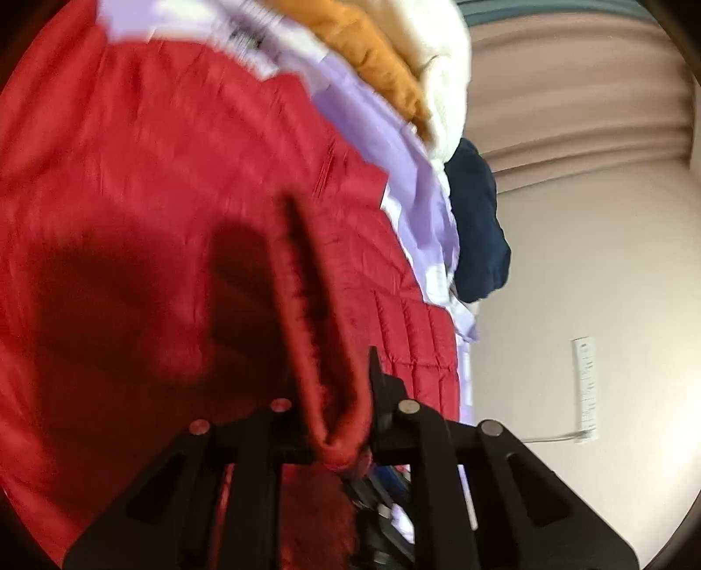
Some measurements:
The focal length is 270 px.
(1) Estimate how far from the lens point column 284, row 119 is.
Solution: Approximately 7.7 inches.
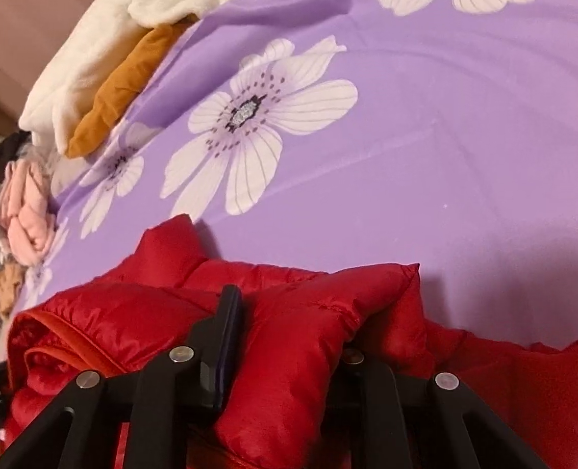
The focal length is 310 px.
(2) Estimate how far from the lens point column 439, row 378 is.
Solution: Approximately 2.9 inches.
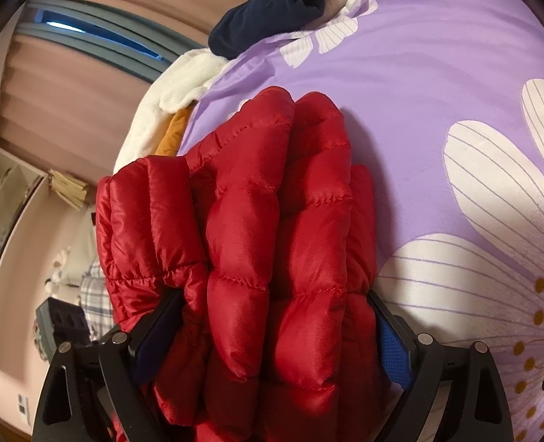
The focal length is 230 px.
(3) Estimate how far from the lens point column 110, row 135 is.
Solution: Approximately 46.4 inches.
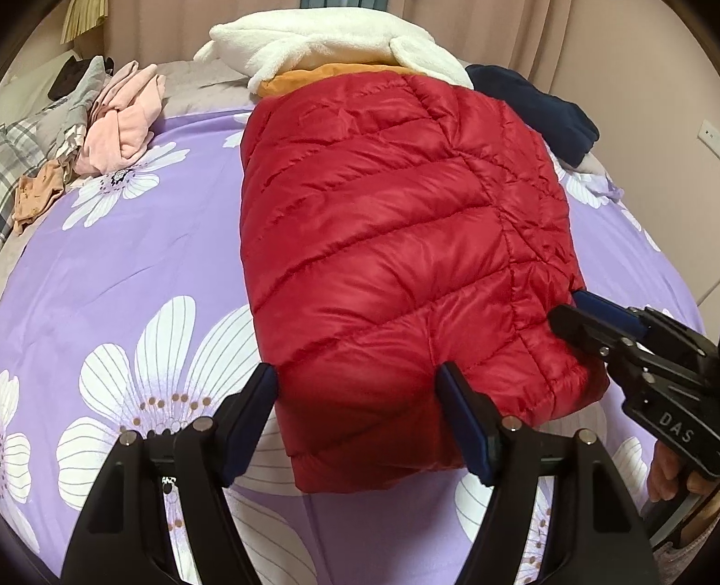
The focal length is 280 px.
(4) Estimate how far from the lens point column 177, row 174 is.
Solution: Approximately 12.9 inches.
